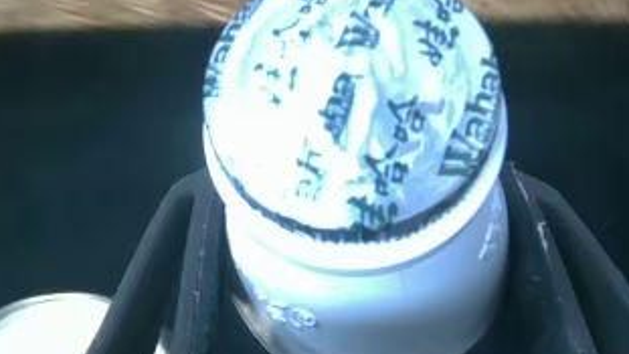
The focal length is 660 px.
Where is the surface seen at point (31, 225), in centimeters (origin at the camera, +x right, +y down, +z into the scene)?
(-10.0, 1.7, 23.1)

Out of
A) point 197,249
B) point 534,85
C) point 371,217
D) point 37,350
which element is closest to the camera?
point 371,217

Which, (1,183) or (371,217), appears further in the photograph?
(1,183)

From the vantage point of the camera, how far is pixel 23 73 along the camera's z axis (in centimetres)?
24.4

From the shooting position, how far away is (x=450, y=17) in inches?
3.26

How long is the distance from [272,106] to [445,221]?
0.025 m

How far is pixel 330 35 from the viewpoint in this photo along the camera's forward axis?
0.081 m

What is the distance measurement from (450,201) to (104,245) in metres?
0.176

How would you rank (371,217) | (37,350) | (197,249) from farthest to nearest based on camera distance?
(37,350) > (197,249) > (371,217)

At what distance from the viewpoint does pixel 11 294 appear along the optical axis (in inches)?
8.90

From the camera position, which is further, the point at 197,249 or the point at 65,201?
the point at 65,201

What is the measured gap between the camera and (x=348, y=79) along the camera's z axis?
7.8cm

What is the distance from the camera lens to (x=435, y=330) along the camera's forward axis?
9.8cm

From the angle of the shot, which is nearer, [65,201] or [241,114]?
[241,114]

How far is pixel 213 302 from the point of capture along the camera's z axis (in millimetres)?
90

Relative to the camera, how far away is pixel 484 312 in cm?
10.3

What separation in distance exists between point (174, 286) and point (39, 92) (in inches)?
6.84

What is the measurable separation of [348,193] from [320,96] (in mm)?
12

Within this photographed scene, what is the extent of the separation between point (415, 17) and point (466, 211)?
0.081ft

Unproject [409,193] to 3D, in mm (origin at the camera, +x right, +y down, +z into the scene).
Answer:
(11, 2, 75)

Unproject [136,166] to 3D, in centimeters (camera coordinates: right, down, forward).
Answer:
(-6.3, -0.3, 23.3)

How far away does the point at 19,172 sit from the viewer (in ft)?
0.773

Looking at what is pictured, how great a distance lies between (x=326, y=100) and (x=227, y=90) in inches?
0.50
